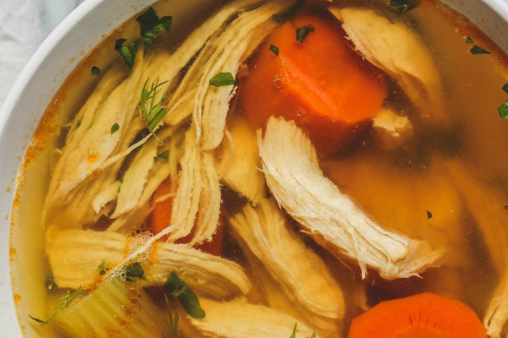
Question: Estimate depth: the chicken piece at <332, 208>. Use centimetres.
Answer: about 34.4 cm

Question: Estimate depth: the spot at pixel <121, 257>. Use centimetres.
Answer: about 34.1 cm

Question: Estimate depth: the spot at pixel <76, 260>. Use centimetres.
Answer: about 34.3 cm

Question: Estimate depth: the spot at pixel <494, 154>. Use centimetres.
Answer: about 34.6 cm

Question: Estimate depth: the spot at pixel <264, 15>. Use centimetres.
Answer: about 34.4 cm

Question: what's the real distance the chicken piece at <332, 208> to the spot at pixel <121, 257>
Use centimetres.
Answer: about 5.0 cm

